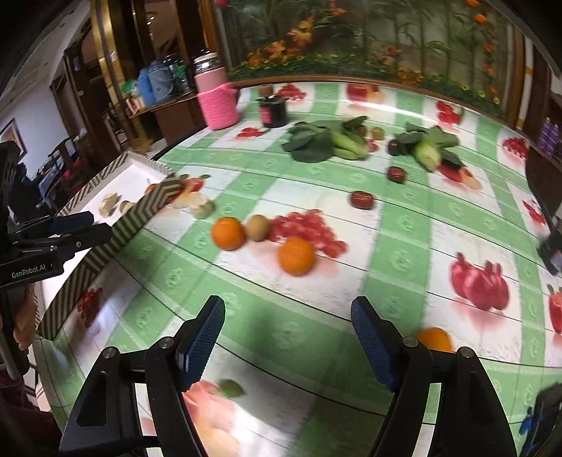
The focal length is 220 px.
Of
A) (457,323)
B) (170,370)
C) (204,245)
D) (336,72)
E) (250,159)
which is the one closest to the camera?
(170,370)

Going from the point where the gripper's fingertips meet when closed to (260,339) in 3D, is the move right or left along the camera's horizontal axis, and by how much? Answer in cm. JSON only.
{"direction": "left", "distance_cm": 2.1}

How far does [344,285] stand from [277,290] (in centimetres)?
5.5

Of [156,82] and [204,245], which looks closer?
[204,245]

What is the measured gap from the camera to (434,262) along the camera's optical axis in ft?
0.55

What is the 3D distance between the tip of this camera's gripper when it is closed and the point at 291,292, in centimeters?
4.2

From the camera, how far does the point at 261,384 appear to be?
126mm

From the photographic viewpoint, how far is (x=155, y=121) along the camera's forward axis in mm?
1546

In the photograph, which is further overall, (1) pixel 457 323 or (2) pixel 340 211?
(2) pixel 340 211

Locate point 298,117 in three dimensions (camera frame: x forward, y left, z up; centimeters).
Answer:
(41.8, -2.6, 27.3)

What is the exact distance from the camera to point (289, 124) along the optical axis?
1.298ft

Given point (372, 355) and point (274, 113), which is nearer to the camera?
point (372, 355)

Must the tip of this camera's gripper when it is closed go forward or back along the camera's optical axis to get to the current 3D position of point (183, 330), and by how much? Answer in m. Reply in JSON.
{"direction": "back", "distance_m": 0.052}

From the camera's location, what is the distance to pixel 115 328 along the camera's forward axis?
156mm

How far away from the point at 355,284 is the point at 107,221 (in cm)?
36.6

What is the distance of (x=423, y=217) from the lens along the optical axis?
0.20 meters

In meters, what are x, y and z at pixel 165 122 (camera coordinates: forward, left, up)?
(1.268, 0.923, 0.907)

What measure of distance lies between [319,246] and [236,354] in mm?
116

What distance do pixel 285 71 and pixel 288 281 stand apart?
126.8 centimetres

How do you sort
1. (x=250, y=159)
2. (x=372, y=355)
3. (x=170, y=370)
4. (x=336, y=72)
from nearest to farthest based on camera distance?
(x=170, y=370)
(x=372, y=355)
(x=250, y=159)
(x=336, y=72)

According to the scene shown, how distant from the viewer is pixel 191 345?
7.0 cm

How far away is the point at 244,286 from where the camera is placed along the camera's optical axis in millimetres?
179

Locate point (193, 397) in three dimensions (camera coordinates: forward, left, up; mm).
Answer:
(119, 69, -115)

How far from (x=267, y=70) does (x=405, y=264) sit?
4.332 feet

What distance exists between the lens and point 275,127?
38.8 cm

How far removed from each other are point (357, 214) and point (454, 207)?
136 millimetres

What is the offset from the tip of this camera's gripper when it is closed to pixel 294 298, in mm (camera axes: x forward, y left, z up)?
(38, -5, -8)
